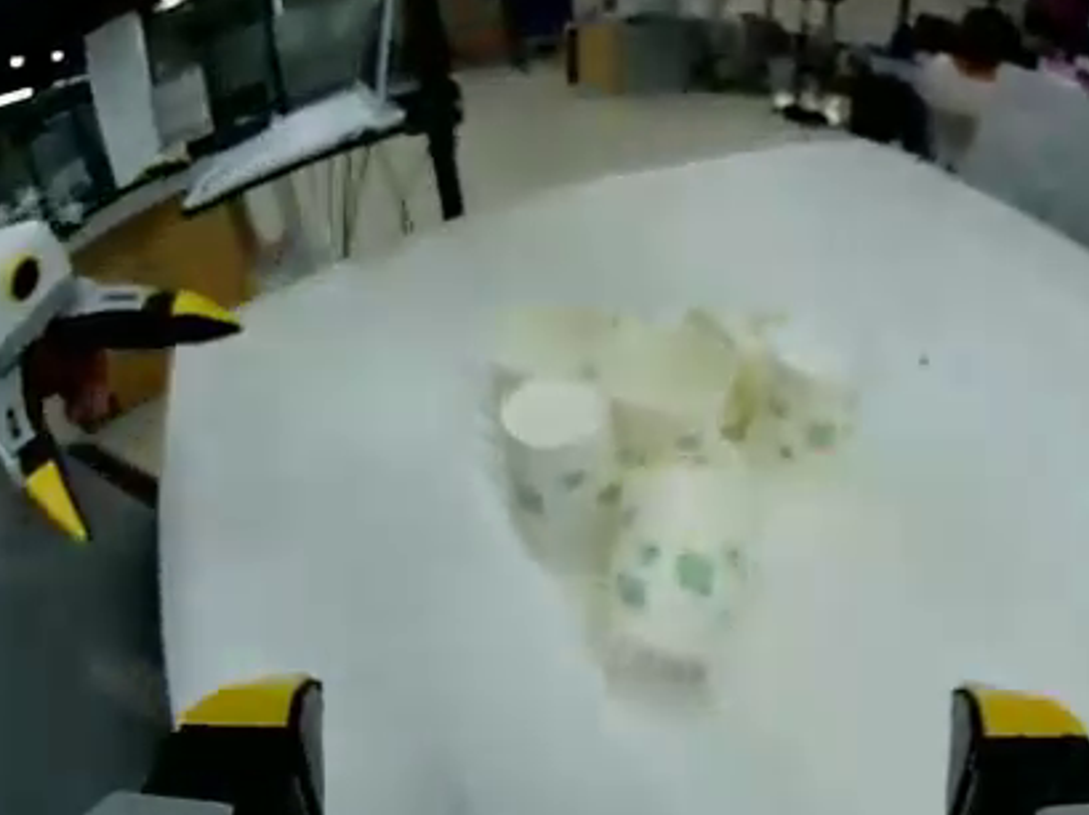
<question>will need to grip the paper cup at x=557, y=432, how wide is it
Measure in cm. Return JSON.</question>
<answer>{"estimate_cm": 5.2}</answer>
